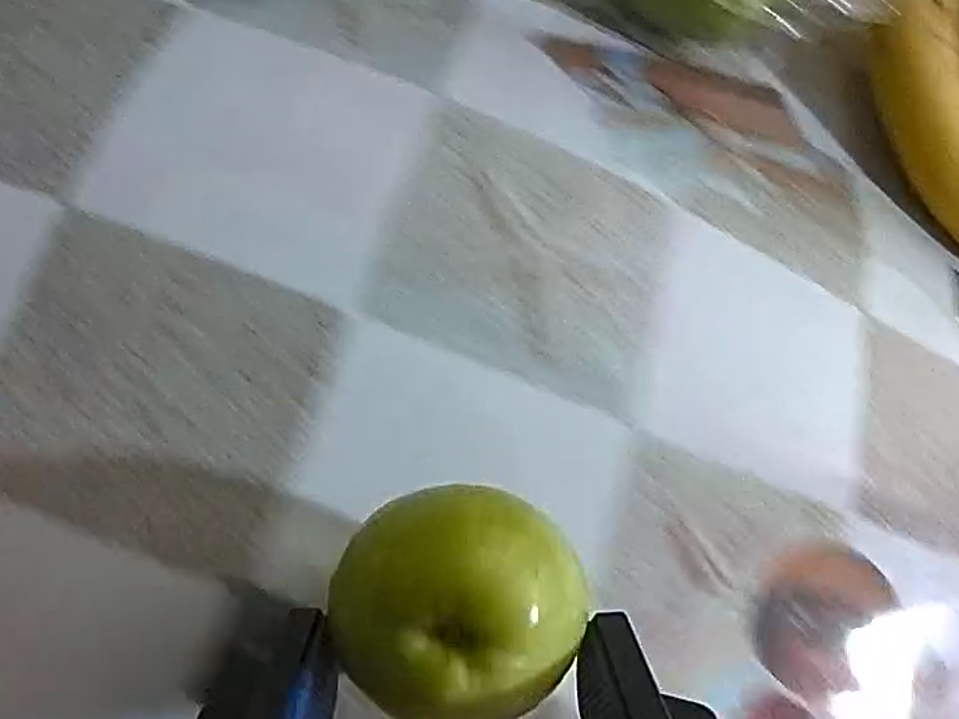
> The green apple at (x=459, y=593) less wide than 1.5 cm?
nope
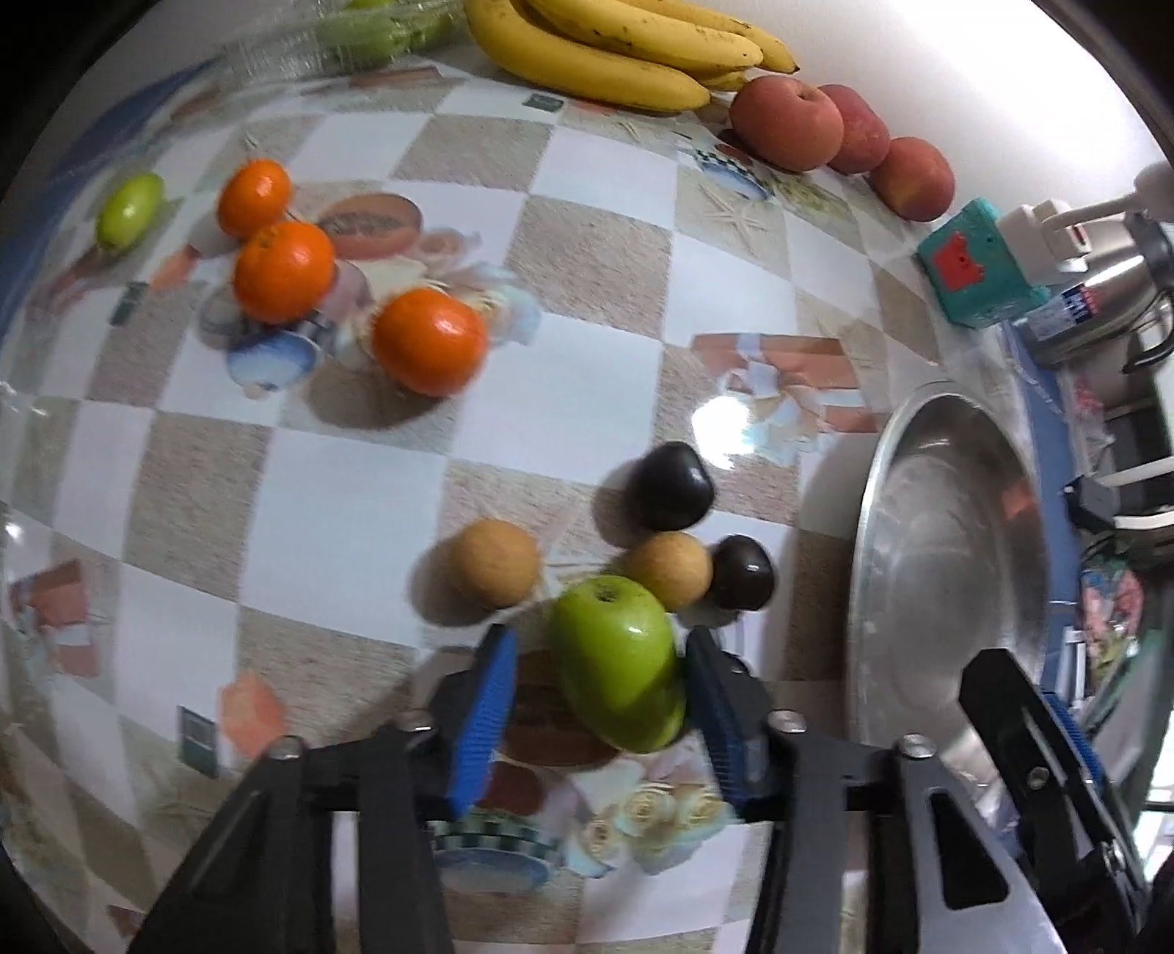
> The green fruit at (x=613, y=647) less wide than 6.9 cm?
yep
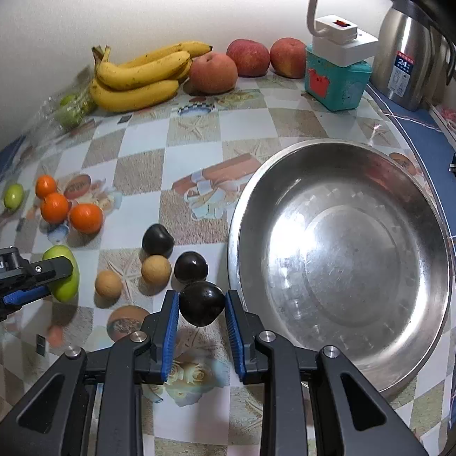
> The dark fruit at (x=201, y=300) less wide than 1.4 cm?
nope
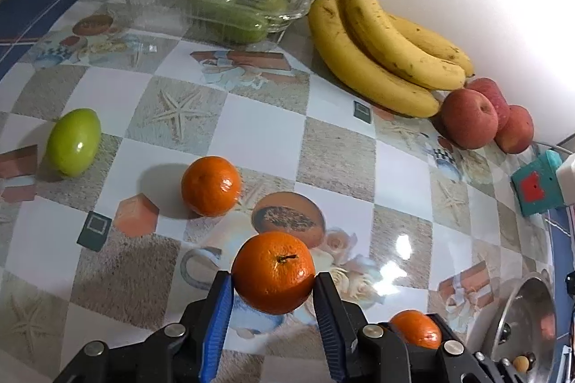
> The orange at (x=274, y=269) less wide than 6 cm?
yep
